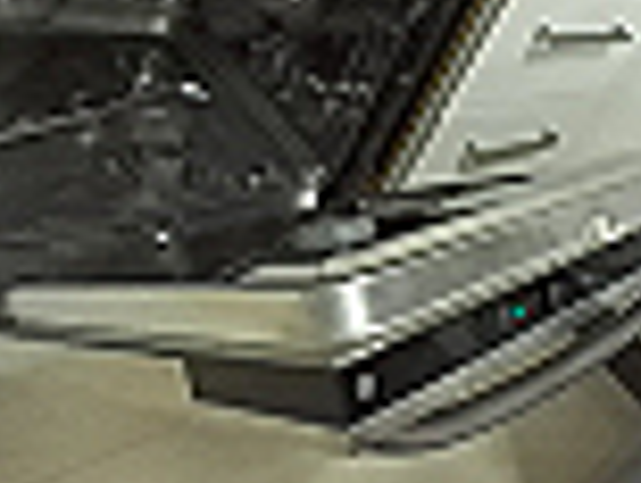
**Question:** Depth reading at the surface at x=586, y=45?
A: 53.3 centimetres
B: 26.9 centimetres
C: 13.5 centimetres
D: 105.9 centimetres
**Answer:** D

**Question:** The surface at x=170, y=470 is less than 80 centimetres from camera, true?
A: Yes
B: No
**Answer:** B

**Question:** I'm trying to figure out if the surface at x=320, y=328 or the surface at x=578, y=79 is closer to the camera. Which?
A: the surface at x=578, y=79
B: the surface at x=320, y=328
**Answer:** B

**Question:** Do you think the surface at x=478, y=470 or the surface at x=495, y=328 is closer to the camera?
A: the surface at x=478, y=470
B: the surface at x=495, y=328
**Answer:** B

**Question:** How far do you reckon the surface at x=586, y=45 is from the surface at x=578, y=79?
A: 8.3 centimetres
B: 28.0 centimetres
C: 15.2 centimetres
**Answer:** A

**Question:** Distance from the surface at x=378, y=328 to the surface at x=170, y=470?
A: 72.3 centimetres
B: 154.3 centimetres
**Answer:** A

